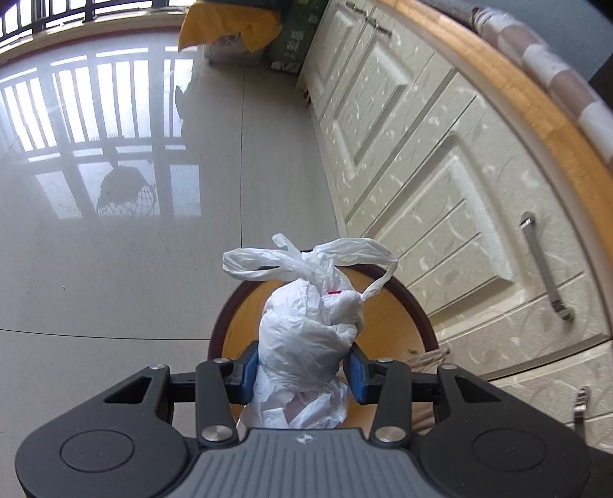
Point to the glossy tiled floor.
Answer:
(107, 268)

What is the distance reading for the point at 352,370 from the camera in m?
0.12

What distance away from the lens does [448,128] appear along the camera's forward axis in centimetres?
32.1

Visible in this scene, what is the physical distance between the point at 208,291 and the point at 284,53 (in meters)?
0.95

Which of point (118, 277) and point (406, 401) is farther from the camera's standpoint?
point (118, 277)

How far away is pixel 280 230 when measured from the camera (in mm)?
635

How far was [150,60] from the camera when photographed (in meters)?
0.90

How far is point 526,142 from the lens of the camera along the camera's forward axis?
208 mm

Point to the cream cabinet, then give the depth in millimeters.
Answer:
[441,181], 338 millimeters

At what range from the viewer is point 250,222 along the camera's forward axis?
62.3 cm

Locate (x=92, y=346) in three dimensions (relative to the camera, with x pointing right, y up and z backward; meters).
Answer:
(-0.376, -0.160, -0.390)

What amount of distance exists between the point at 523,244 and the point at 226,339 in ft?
0.96

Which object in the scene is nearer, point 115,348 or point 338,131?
point 115,348

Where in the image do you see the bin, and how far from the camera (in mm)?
(225, 319), 248 mm

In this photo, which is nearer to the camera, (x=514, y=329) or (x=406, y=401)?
(x=406, y=401)

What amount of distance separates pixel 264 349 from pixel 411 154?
37.5 cm

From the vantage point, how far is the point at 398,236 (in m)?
0.42

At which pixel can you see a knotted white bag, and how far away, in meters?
[310,335], 0.116 meters

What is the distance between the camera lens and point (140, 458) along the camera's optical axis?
0.137ft

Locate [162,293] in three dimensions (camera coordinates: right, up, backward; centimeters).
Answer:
(-26.3, -7.7, -48.6)

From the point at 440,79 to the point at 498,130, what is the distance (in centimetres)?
13.3
